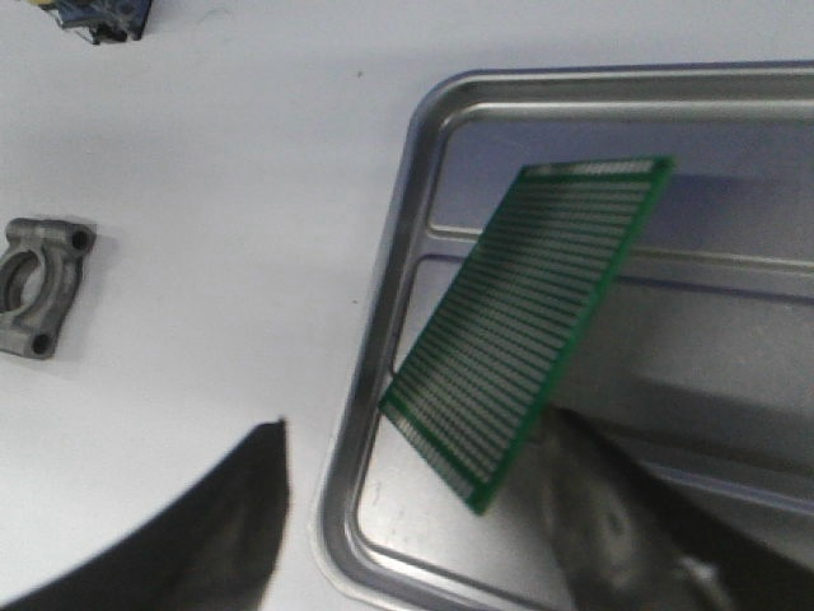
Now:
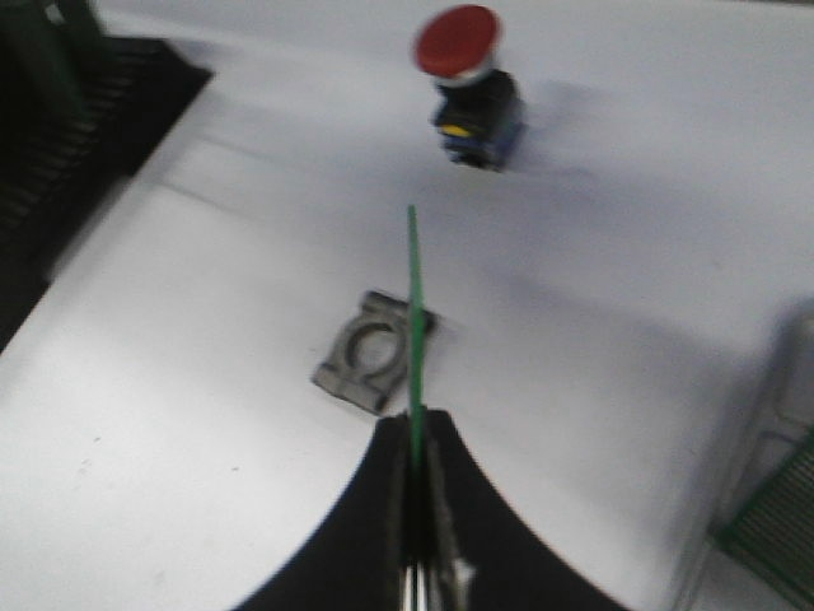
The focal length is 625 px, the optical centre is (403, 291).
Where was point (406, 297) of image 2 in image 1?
[62, 215]
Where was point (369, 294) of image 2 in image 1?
[12, 222]
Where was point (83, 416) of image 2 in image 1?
out of view
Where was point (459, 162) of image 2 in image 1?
[98, 41]
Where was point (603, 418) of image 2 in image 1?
[265, 286]
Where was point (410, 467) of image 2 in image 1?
on the gripper
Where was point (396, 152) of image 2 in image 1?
[35, 50]
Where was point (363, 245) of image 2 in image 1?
[14, 169]
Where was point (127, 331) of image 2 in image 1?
out of view
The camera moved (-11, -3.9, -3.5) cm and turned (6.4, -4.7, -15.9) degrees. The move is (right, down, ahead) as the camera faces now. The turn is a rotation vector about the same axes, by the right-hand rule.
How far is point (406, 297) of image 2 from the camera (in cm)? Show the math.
In image 1: (62, 215)
Lens distortion: small
Corrected for the turn = (62, 215) rotated by (-6.4, 4.7, 15.9) degrees = (152, 207)
Disparity in x = 152 - 406 = -254 px
Pixels from centre = 152 - 403 = -251 px
Depth = (focal length * move right - pixels from centre * move ahead) / disparity = (625 * (-11) - (-251) * (-3.5)) / (-254) = (-6875 - 878.5) / (-254) = -7753.5 / (-254) = 30.5 cm
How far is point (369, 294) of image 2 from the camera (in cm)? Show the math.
In image 1: (12, 222)
Lens distortion: small
Corrected for the turn = (12, 222) rotated by (-6.4, 4.7, 15.9) degrees = (106, 201)
Disparity in x = 106 - 369 = -263 px
Pixels from centre = 106 - 403 = -297 px
Depth = (focal length * move right - pixels from centre * move ahead) / disparity = (625 * (-11) - (-297) * (-3.5)) / (-263) = (-6875 - 1039.5) / (-263) = -7914.5 / (-263) = 30.1 cm
